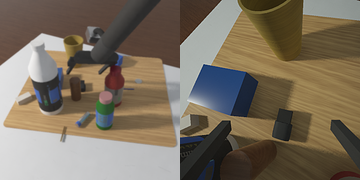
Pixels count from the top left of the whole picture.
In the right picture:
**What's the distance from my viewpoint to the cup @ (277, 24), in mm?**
Roughly 111 millimetres.

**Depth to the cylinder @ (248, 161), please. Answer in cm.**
It's 9.4 centimetres away.

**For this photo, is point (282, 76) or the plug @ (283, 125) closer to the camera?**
It looks like the plug @ (283, 125) is nearer.

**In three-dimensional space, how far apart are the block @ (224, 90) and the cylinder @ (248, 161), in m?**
That's roughly 0.102 metres.

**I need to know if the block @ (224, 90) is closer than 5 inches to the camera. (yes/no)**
no

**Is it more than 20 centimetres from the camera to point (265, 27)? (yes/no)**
no

